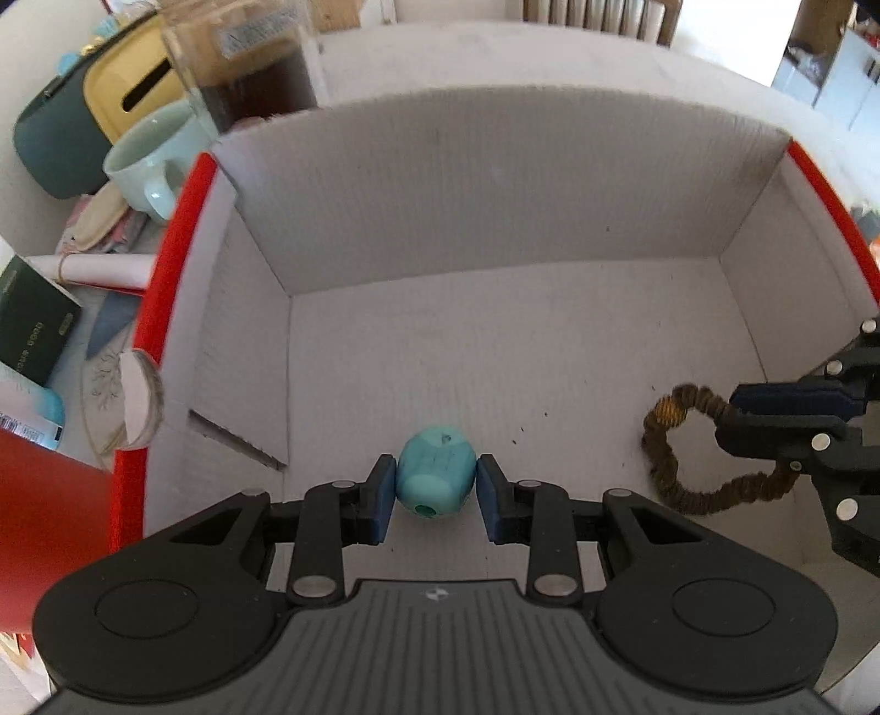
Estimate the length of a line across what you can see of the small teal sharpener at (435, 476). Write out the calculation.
True size: about 3.4 cm
Edge pixels: (432, 519), (439, 426)
Apparent size = sqrt((439 - 432)^2 + (519 - 426)^2) = 93 px
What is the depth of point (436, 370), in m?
0.202
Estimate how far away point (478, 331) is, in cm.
21.0
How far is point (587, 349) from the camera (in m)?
0.202
